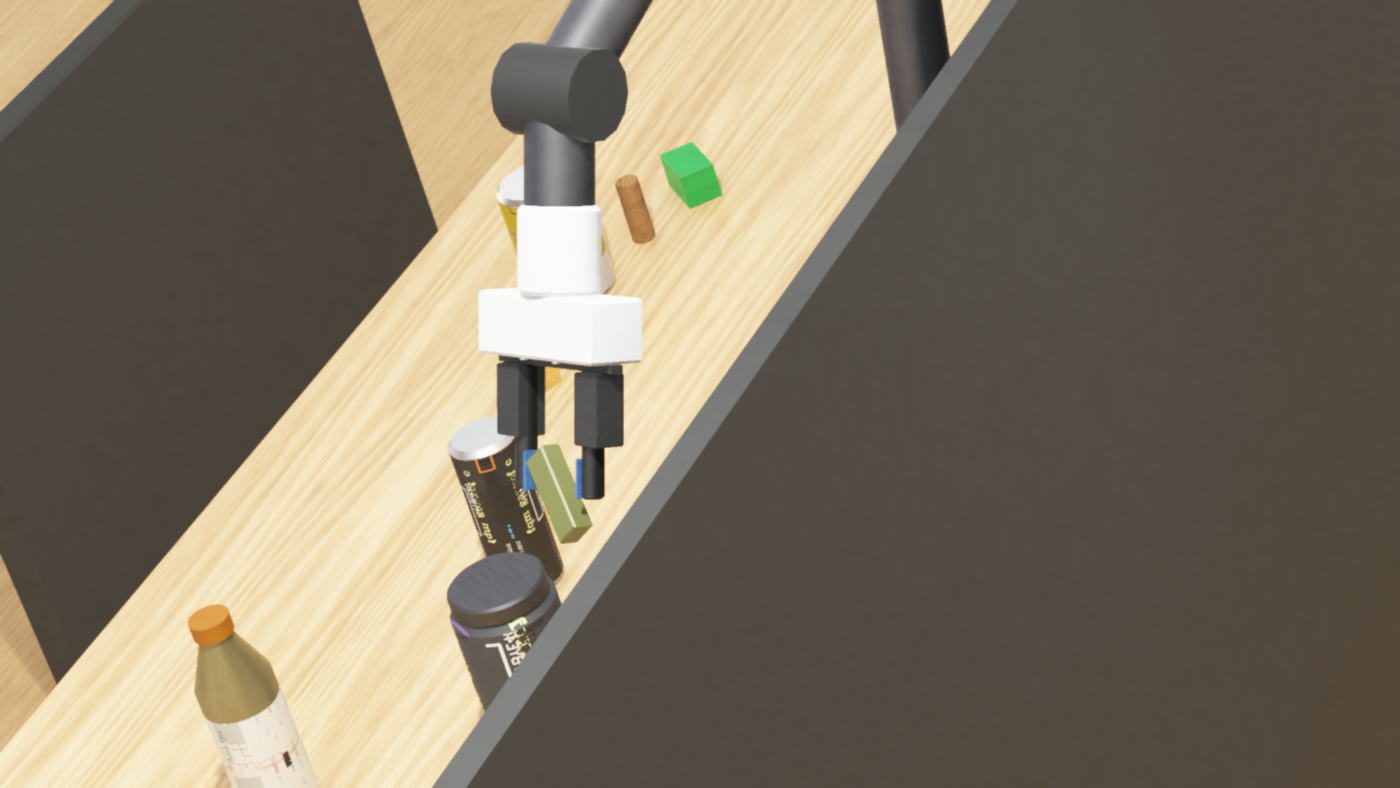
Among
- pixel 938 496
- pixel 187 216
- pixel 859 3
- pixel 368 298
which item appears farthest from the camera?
pixel 368 298

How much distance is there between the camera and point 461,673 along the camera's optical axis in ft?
9.78

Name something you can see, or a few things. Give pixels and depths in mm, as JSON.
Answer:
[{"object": "can", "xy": [499, 498], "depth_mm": 2994}]

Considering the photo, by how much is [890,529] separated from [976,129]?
0.915 ft

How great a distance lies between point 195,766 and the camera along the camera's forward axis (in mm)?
2972

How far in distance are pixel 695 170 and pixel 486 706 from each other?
30.65 inches

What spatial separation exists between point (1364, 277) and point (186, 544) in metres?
0.96

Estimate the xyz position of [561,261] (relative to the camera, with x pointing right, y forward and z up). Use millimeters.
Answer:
(-85, 2491, 81)

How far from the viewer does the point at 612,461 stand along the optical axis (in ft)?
10.42

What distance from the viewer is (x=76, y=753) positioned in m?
3.03

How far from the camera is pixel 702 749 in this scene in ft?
7.50

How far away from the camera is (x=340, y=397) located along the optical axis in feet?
11.09

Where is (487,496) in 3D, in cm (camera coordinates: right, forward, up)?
(-15.6, 299.3, -7.5)

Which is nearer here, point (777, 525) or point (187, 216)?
point (777, 525)

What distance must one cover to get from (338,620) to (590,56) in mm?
748

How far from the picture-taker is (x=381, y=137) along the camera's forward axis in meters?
4.80

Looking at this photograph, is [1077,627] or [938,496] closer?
[938,496]

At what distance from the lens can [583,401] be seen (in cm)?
248.8
